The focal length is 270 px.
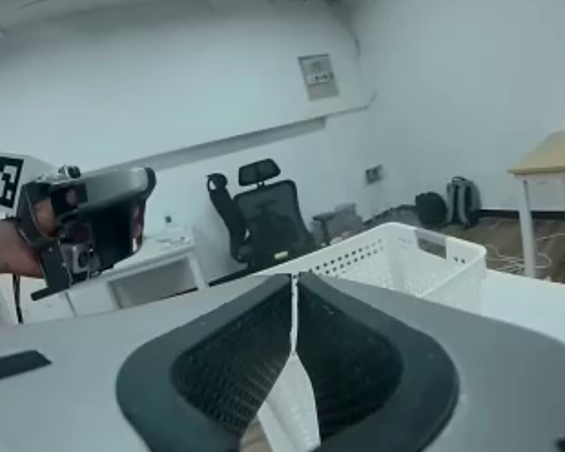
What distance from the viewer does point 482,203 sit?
240.0 cm

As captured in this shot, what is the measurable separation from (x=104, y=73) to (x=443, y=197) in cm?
371.4

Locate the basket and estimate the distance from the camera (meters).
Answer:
(392, 256), 0.578 meters

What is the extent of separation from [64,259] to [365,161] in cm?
335.5

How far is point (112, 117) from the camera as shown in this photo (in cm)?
221.2

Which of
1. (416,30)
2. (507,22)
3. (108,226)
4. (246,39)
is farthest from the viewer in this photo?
(246,39)

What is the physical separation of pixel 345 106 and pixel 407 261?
9.676 feet

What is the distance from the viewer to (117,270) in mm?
1691

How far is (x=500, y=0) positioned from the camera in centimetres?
133.7

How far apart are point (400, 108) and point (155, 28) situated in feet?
9.263

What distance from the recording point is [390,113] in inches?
116.36

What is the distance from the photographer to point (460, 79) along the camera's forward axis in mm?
2016

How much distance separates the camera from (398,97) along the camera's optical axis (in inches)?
107.94

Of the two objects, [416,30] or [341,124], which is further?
[341,124]

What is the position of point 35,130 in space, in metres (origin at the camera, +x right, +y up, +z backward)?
(-2.297, 0.708, -1.978)

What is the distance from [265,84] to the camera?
2665 mm

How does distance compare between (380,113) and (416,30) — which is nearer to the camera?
(416,30)

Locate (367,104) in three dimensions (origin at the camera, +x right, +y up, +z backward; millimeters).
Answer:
(1079, 1481, -3142)
